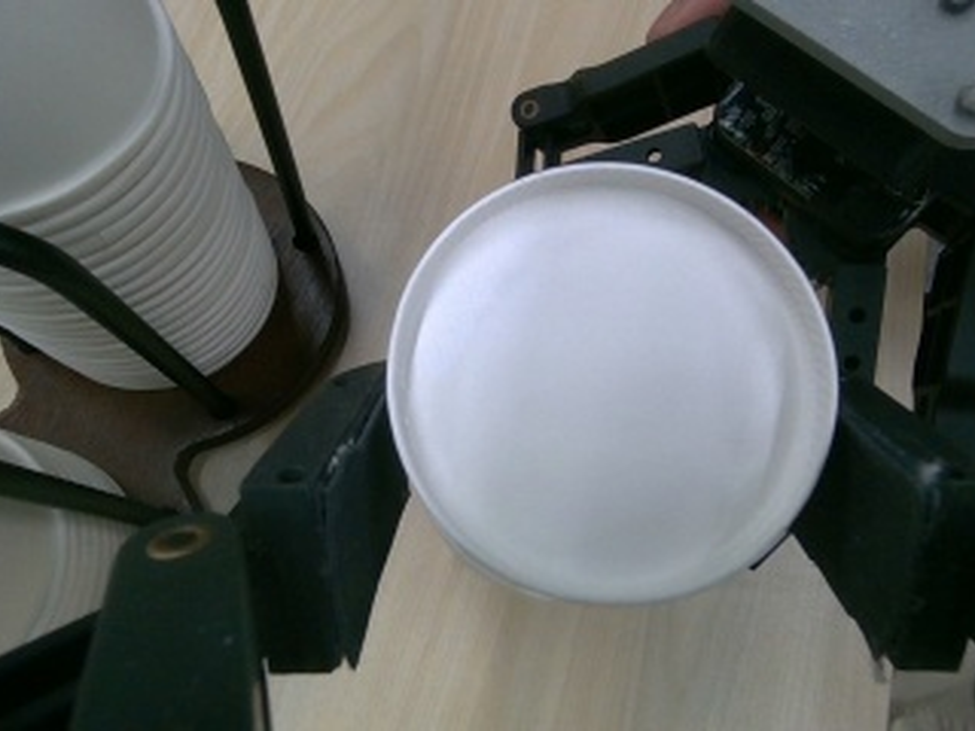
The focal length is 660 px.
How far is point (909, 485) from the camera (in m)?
0.07
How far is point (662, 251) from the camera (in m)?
0.08
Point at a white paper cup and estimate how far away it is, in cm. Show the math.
Pixel: (613, 363)
Endpoints: (388, 383), (836, 383)
Size in pixels = 836 − 388 = 448 px
True size ≈ 5.4 cm
Depth = focal length × true size ÷ size in pixels = 660 × 5.4 ÷ 448 = 8.0 cm
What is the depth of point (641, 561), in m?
0.08
